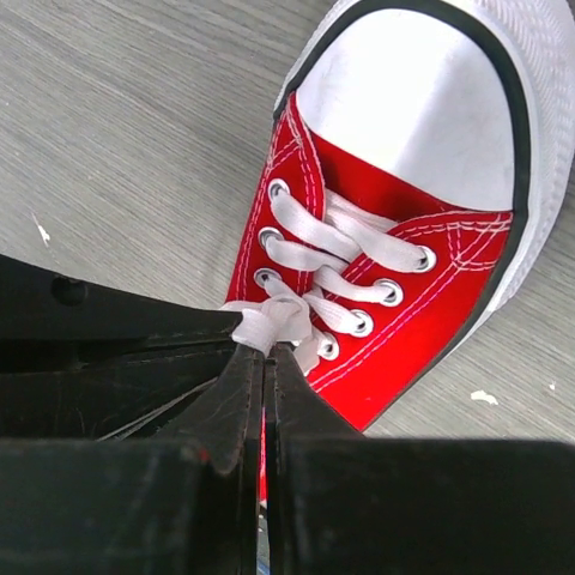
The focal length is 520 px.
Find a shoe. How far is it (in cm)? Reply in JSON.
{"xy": [430, 102], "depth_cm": 12.2}
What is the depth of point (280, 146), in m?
0.15
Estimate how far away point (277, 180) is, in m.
0.16
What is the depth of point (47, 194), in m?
0.32
